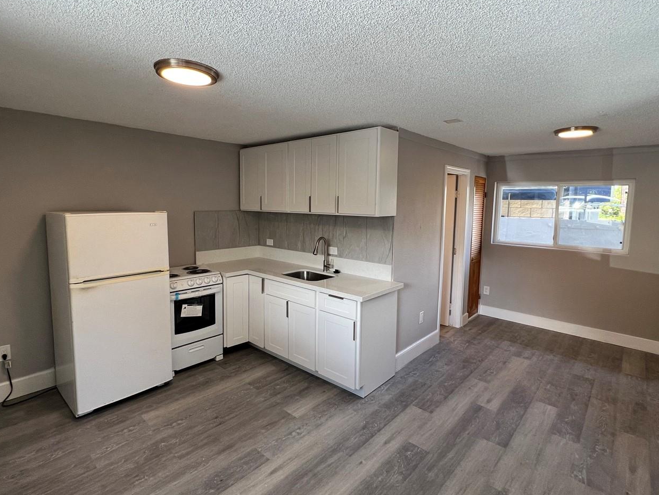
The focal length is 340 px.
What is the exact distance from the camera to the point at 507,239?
4.90 meters

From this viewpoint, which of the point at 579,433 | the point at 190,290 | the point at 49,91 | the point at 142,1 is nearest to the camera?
the point at 142,1

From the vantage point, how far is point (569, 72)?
1745 millimetres

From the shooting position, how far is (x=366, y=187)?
3.07m

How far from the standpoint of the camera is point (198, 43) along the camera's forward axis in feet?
4.97

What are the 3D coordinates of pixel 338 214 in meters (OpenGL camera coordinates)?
(0.09, 0.34, -3.51)

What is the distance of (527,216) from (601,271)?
1066 mm

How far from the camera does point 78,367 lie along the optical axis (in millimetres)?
2554

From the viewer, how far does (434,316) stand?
4056 millimetres

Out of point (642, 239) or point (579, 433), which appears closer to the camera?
point (579, 433)

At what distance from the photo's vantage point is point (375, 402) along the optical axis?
2.96m

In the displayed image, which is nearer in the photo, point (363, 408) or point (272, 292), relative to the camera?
point (363, 408)

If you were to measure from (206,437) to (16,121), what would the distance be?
2.88 m

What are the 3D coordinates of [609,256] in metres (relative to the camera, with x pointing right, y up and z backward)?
(3.34, -0.09, -4.12)

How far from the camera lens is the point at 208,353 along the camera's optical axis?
138 inches

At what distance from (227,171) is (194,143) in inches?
20.8

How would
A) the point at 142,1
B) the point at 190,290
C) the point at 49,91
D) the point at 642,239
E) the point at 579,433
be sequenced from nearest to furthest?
1. the point at 142,1
2. the point at 49,91
3. the point at 579,433
4. the point at 190,290
5. the point at 642,239

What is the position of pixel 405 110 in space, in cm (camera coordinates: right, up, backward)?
(57, 104, -255)

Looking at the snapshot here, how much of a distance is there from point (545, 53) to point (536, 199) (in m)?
3.59

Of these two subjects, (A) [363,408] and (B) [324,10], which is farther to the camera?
(A) [363,408]

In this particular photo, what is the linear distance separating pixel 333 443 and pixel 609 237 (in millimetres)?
4036

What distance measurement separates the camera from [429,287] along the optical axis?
154 inches

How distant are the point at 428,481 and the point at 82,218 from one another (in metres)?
2.94
